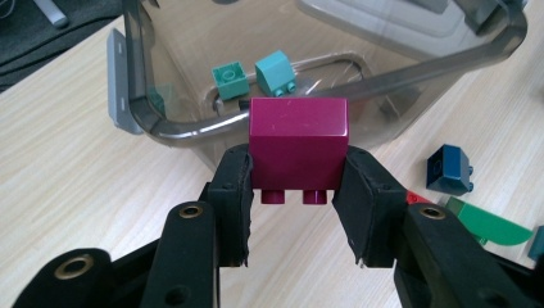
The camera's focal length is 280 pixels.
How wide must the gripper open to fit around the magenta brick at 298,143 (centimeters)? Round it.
3 cm

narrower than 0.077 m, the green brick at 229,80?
yep

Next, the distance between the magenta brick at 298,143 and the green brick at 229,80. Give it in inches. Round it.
9 in

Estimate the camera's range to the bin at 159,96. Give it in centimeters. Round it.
18 cm

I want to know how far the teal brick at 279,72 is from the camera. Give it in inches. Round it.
11 in

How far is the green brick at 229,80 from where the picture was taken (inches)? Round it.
11 in

